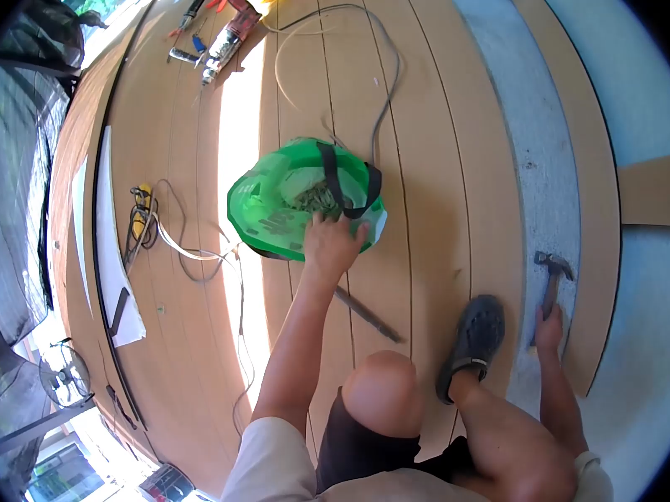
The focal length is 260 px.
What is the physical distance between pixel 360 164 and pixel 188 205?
0.59 metres

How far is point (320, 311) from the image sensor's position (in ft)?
1.29

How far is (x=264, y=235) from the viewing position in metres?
0.49

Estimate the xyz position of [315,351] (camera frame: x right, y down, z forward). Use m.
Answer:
(-0.030, 0.158, 0.383)

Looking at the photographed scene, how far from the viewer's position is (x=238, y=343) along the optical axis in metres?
0.70

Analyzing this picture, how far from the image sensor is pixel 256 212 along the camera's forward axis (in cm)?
52.9

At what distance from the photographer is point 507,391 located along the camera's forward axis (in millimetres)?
555

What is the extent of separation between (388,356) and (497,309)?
0.31m

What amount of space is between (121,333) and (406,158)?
1.34 metres

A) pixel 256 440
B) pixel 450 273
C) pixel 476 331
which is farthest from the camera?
pixel 450 273

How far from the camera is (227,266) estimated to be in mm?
698

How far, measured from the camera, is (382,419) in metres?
0.33

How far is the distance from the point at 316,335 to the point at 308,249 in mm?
146

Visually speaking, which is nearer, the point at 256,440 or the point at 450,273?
the point at 256,440

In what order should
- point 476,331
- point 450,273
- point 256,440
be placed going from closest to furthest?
point 256,440 → point 476,331 → point 450,273

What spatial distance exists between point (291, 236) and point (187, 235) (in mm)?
440

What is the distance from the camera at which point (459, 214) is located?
0.56 metres

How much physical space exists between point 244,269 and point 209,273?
0.13 m

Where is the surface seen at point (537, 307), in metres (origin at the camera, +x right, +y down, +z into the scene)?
(0.548, 0.147, 0.523)

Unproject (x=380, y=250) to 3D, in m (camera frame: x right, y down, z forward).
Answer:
(0.108, -0.001, 0.610)

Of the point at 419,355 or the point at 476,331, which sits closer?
the point at 476,331

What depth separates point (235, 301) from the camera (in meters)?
0.70
